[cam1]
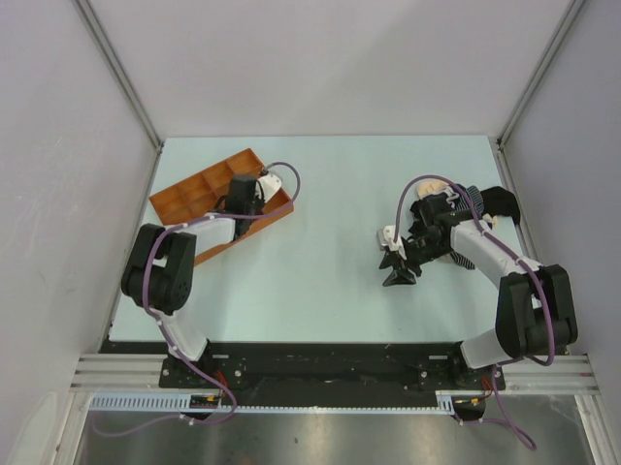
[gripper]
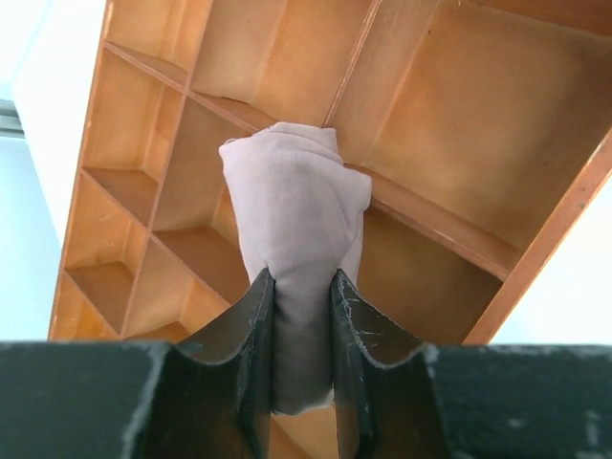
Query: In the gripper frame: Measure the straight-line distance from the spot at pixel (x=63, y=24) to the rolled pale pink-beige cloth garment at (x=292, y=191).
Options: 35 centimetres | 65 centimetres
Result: 35 centimetres
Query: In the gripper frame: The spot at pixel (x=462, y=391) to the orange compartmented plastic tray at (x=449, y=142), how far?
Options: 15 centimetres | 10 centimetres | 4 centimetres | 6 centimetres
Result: 15 centimetres
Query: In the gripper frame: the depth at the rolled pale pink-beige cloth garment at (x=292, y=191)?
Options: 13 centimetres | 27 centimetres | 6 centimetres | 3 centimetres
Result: 13 centimetres
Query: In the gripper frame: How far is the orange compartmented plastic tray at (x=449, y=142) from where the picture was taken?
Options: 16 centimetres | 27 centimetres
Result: 16 centimetres
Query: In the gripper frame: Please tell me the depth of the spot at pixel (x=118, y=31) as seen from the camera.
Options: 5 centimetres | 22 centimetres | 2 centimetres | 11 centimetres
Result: 22 centimetres
